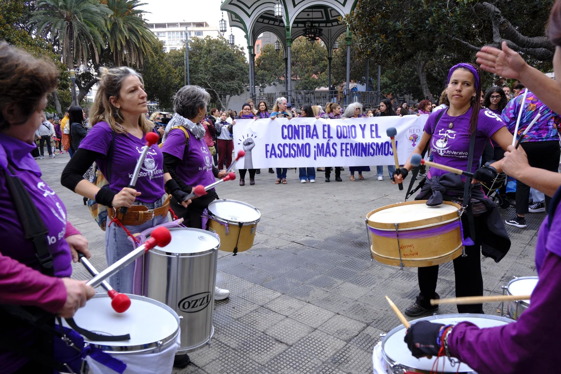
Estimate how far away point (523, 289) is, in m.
2.07
